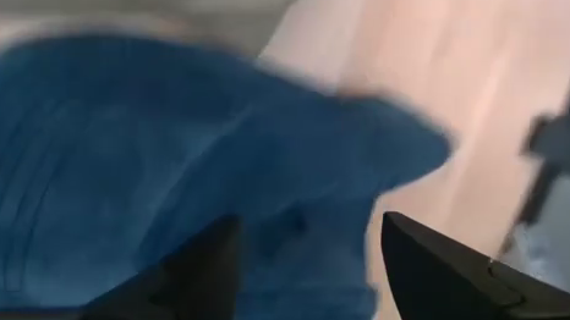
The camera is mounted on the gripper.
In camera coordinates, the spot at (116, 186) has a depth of 15.7 cm.
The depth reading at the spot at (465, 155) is 23.9 cm.
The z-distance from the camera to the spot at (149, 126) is 15.7 cm.
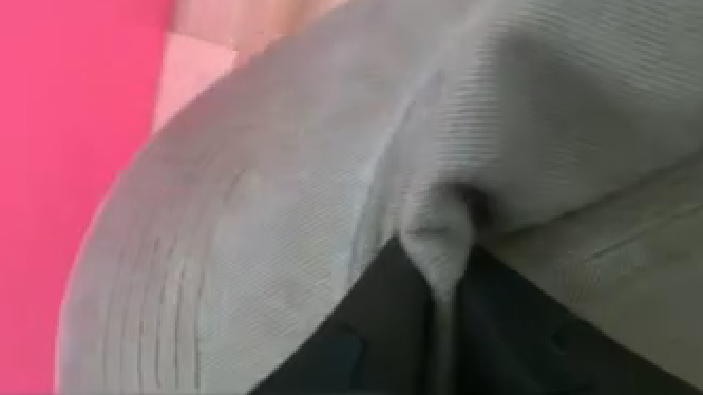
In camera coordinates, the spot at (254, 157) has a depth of 13.0 cm.
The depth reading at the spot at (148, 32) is 17.9 cm.
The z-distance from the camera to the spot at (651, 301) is 12.1 cm.
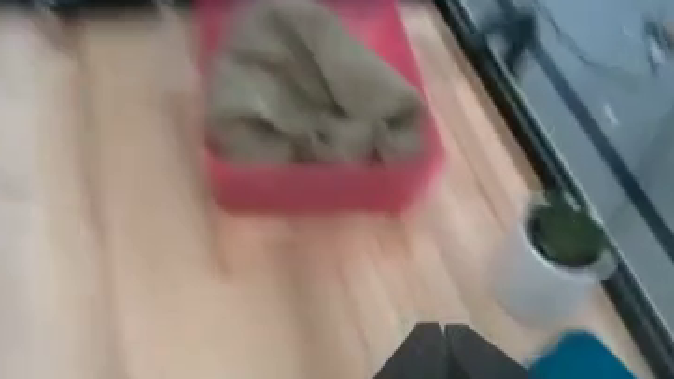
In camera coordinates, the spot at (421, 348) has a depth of 9.1 cm.
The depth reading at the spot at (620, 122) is 200.2 cm.
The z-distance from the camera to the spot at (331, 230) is 50.3 cm.
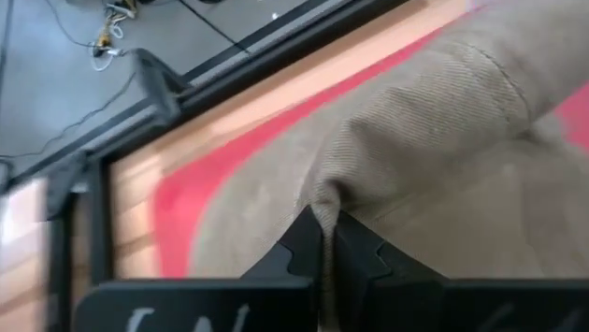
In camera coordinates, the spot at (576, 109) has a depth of 18.4 cm.
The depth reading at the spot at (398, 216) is 12.1 cm.
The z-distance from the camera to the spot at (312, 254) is 6.9 cm.
